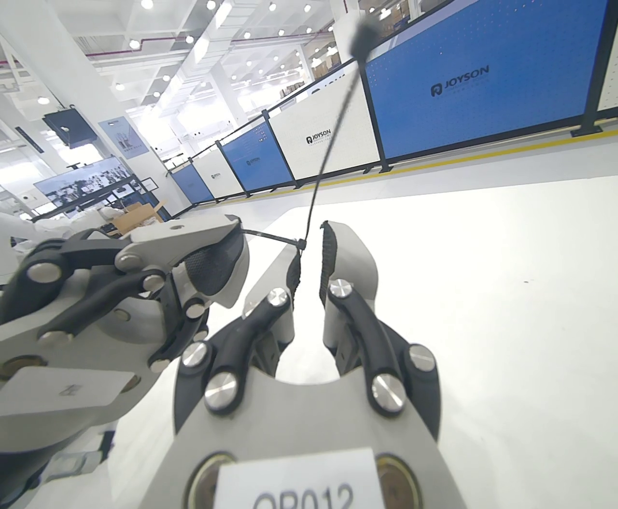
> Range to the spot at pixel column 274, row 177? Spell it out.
three hundred twenty-nine centimetres
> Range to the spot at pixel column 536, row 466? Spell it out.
thirteen centimetres
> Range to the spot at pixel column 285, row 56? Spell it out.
six hundred ten centimetres
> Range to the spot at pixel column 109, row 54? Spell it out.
four hundred fifty-one centimetres
